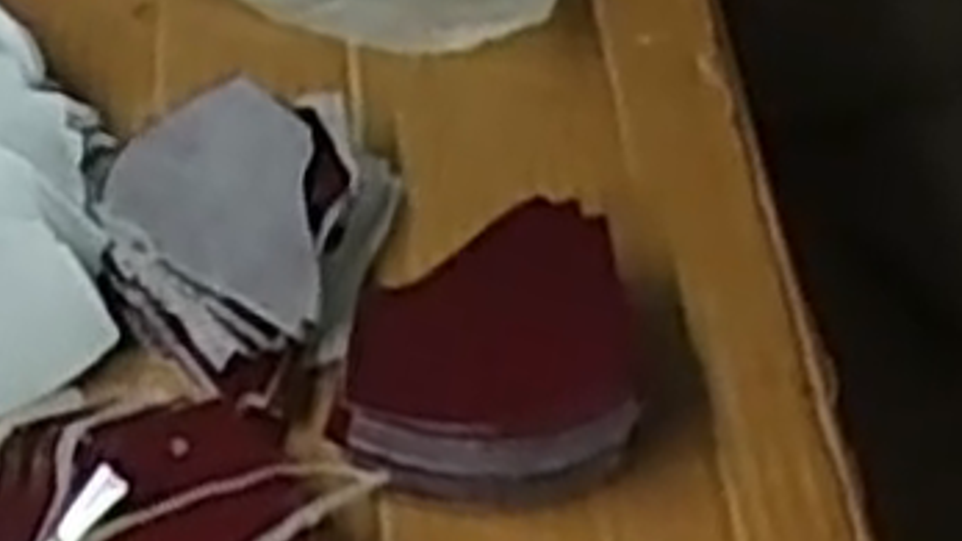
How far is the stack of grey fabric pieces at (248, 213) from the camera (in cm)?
65.8
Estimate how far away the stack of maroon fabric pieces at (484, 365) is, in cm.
62.2
